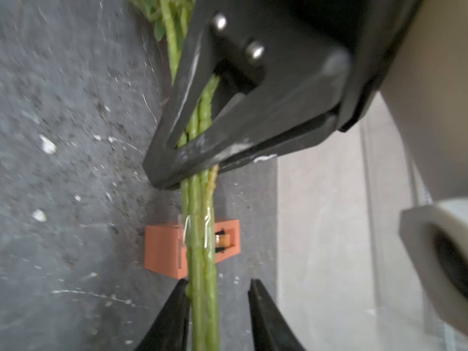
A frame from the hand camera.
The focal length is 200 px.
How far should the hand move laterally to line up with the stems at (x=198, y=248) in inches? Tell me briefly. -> About 0.4 inches left, I think.
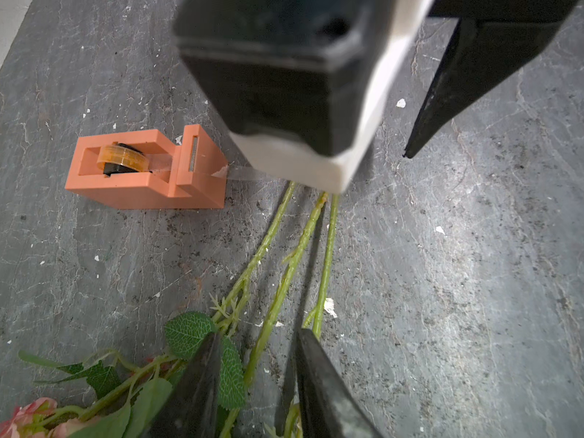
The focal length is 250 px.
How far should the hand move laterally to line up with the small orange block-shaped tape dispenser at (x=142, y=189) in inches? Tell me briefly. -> About 3.3 inches left, I think.
